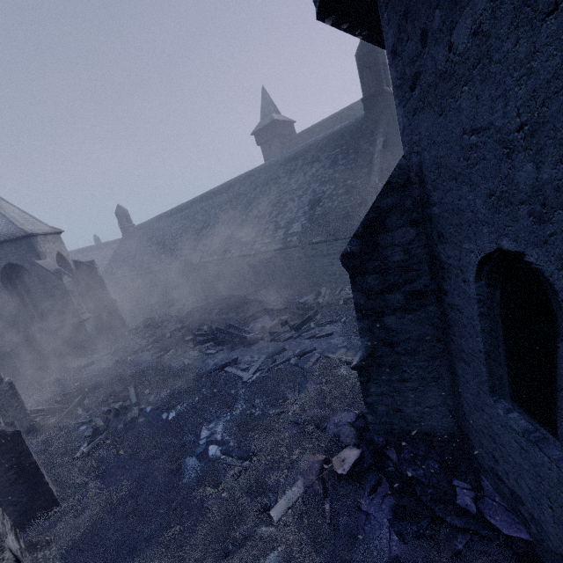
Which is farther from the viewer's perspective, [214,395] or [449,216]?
[214,395]

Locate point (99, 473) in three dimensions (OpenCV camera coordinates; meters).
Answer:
(-4.58, 4.84, 7.09)

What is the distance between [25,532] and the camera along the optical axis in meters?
5.64

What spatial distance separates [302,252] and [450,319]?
12801mm

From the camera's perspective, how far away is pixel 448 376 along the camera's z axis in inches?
164

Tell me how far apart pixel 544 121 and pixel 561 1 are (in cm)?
59

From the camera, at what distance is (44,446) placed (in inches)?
340

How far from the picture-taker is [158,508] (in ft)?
17.6

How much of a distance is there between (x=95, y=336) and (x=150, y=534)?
579 inches

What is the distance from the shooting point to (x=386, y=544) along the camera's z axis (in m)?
3.82

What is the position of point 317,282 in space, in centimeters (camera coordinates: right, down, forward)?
(209, 8, 1652)

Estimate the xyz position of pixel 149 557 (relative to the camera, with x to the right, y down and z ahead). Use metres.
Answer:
(-2.08, 4.32, 4.41)

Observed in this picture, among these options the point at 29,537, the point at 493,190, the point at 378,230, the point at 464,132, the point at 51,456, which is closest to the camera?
the point at 493,190

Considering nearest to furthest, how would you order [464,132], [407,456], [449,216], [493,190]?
[493,190], [464,132], [449,216], [407,456]

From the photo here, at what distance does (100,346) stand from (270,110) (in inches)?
1283

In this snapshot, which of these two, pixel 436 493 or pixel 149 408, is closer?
pixel 436 493

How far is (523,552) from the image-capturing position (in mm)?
3322

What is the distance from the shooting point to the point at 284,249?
1695cm

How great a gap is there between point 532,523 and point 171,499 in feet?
18.7

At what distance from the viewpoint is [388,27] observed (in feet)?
11.0

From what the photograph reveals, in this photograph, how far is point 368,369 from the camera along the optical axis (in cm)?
462

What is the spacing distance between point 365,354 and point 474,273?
212 centimetres

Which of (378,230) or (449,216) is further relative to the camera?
(378,230)
